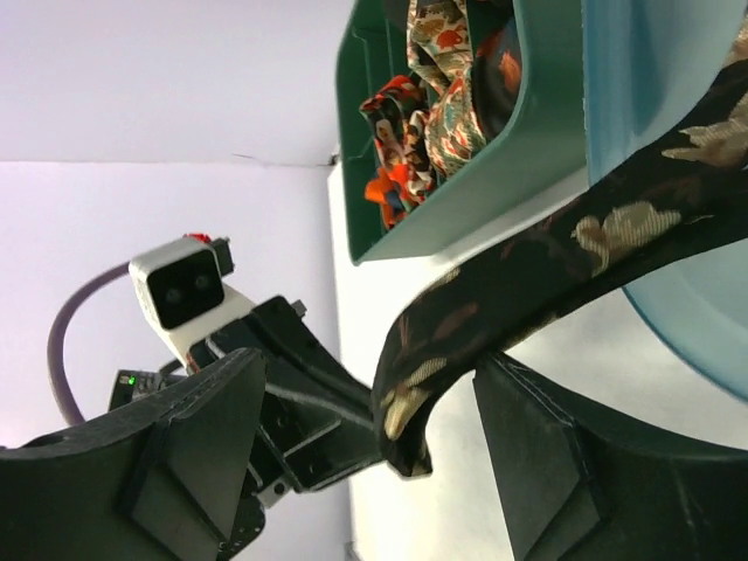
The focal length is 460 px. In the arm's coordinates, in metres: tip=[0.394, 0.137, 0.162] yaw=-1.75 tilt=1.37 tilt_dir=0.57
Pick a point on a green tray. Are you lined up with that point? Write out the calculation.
Green tray: pixel (539, 149)
Where the gripper would land if it went straight down: (402, 334)
Gap right in the picture ≈ -0.053 m (measured parallel to the ground, though from here the point appears right of the landing spot)
Gap up in the picture ≈ 0.078 m
Picture right, in the arm's axes = (cos(yaw), sin(yaw)) = (cos(-1.75), sin(-1.75)) = (-0.178, -0.984)
Picture up, in the arm's axes = (-sin(yaw), cos(yaw)) = (0.984, -0.178)
Move = gap right * picture right + gap up * picture up = -0.053 * (-0.178, -0.984) + 0.078 * (0.984, -0.178) = (0.086, 0.038) m
New position = tip + move = (0.394, 0.137) + (0.086, 0.038) = (0.480, 0.175) m
Distance to move = sqrt(0.086^2 + 0.038^2) = 0.094 m
Lined up (within 0.02 m)? 0.094 >= 0.02, so no
